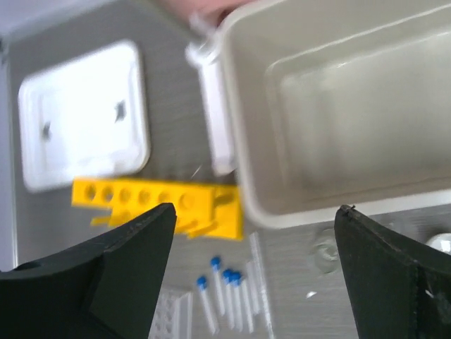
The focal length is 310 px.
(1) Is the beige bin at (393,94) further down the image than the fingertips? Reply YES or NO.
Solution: NO
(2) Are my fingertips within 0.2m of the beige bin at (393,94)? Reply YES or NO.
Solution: NO
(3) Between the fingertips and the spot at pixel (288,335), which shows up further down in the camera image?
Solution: the spot at pixel (288,335)
